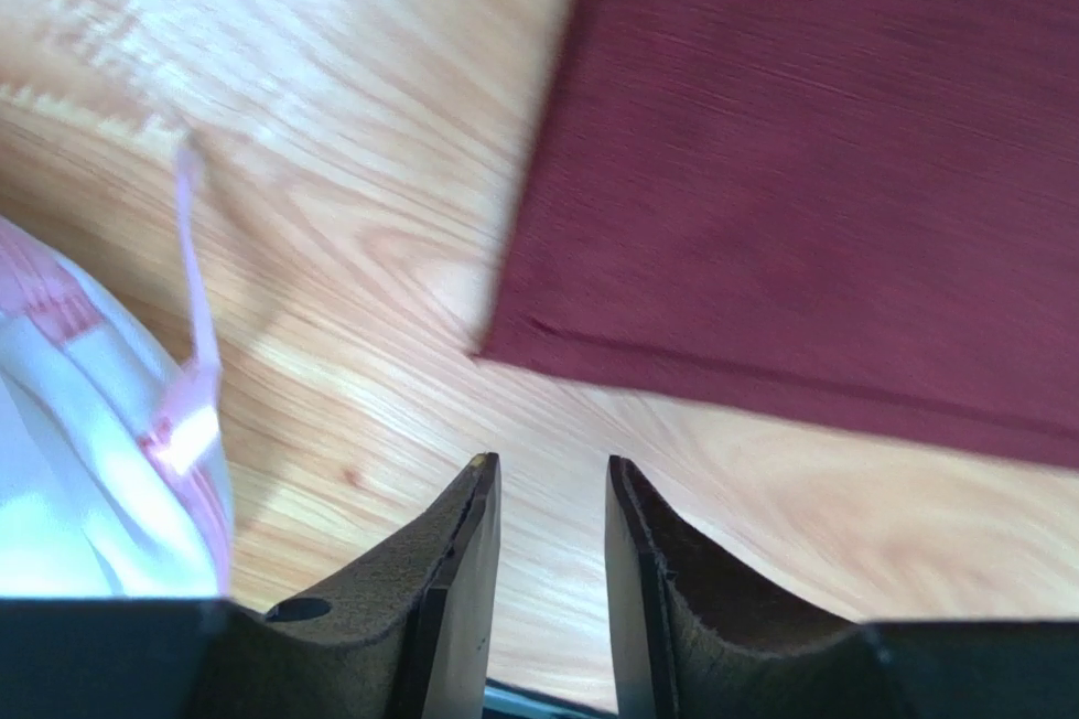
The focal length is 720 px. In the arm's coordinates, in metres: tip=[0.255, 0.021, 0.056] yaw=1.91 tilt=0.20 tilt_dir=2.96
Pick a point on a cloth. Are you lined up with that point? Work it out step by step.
Cloth: pixel (886, 210)
Spot straight below the gripper: (536, 328)
Gap right in the picture ≈ 0.085 m
Gap up in the picture ≈ 0.031 m
Picture right, in the arm's axes = (cos(yaw), sin(yaw)) = (cos(1.91), sin(1.91)) = (-0.333, 0.943)
Picture up, in the arm's axes = (-sin(yaw), cos(yaw)) = (-0.943, -0.333)
Move = gap right · picture right + gap up · picture up = 0.085 · (-0.333, 0.943) + 0.031 · (-0.943, -0.333) = (-0.058, 0.070) m
New position = tip + move = (0.255, 0.021) + (-0.058, 0.070) = (0.197, 0.091) m
Distance to move = √((-0.058)² + 0.070²) = 0.091 m
Lined up (within 0.02 m)? 0.091 ≥ 0.02, so no
